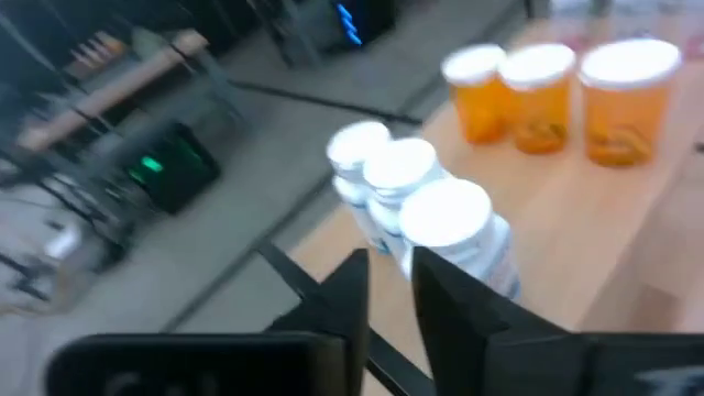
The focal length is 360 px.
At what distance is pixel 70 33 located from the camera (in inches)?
103.80

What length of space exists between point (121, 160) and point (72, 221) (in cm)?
81.9

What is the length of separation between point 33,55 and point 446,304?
3.59 m

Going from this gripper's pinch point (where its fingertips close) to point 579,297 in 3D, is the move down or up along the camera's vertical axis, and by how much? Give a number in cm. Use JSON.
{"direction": "down", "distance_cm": 3.1}

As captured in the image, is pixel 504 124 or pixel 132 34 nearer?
pixel 504 124

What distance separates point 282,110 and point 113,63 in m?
1.25

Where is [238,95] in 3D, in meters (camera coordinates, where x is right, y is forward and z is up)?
(-1.143, 3.454, 1.046)

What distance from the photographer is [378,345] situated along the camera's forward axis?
202mm

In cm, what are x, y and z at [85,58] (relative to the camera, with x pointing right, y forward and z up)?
(-196.6, 256.1, 104.6)

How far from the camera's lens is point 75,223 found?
2757 millimetres

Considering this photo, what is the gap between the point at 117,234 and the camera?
2490mm

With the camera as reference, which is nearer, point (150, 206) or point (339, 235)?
point (339, 235)

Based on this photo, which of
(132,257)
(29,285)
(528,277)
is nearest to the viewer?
(528,277)

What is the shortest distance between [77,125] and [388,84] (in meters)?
2.09

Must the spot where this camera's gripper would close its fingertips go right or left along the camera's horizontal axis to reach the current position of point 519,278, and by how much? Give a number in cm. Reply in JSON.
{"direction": "right", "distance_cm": 8.5}

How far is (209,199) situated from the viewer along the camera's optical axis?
91.82 inches

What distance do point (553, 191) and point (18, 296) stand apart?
3.31 meters

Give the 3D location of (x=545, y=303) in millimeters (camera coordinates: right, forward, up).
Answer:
(102, 190, -54)

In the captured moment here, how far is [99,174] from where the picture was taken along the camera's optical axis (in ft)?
8.17

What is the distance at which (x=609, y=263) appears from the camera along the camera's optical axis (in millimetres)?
191

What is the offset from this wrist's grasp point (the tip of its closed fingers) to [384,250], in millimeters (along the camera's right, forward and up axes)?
(10, 139, -14)

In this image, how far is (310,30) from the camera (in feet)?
10.16

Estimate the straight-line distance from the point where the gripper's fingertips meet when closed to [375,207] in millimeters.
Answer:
83

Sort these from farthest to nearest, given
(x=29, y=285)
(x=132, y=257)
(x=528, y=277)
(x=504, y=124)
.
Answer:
(x=29, y=285), (x=132, y=257), (x=504, y=124), (x=528, y=277)

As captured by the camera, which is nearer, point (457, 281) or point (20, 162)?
point (457, 281)

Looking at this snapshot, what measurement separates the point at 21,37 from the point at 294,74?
1952mm

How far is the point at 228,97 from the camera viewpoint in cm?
288.1
